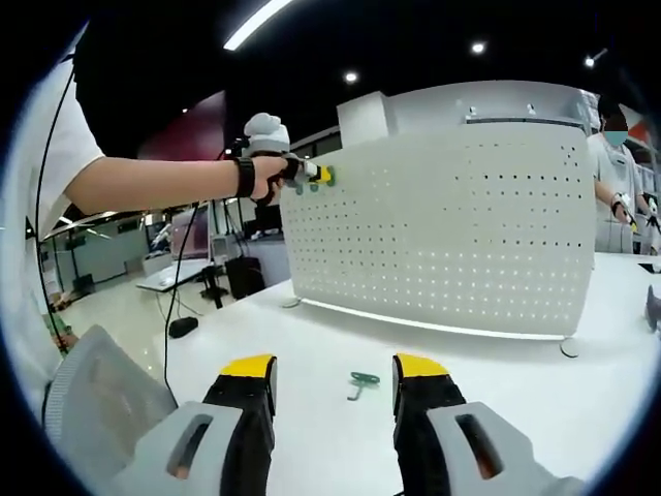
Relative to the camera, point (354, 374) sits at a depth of 28.2 centimeters.
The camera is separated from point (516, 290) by 26.8 centimeters.
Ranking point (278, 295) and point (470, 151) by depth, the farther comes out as point (278, 295).
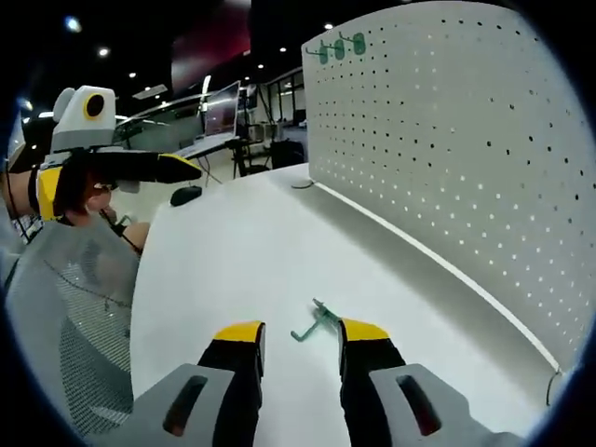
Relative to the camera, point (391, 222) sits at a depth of 30.3 centimeters.
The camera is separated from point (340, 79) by 27.5 centimeters.
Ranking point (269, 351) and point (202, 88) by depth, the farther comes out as point (202, 88).
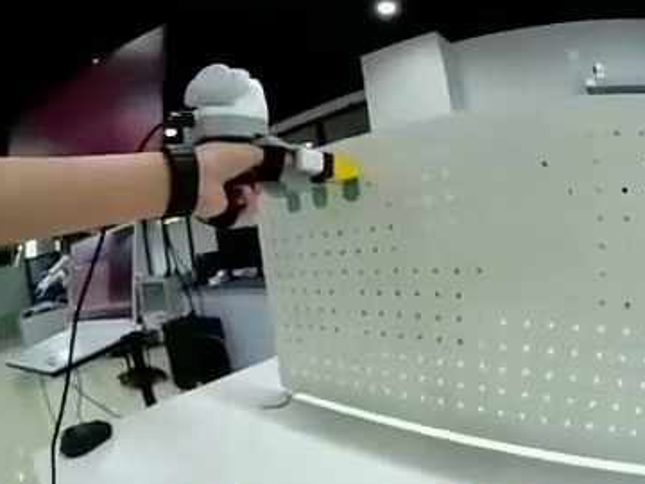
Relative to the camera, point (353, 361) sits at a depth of 48.8 centimeters.
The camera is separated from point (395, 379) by 44.3 centimeters.
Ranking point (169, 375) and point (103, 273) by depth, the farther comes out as point (169, 375).
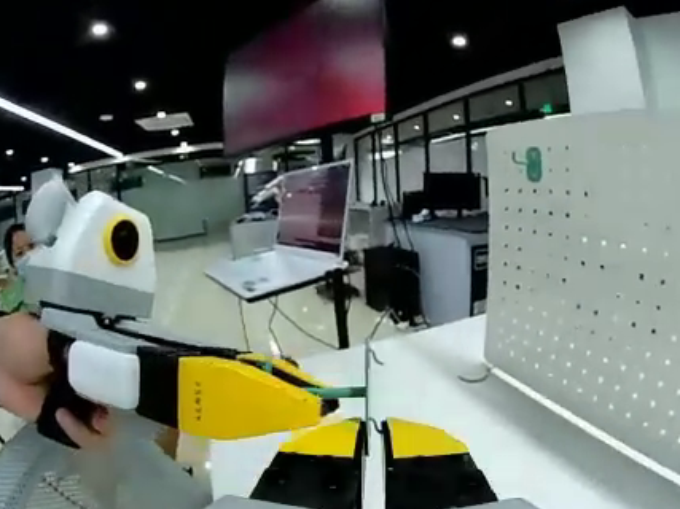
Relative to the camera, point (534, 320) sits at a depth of 38.1 centimeters.
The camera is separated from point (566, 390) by 32.7 centimeters.
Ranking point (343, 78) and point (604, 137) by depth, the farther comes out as point (343, 78).
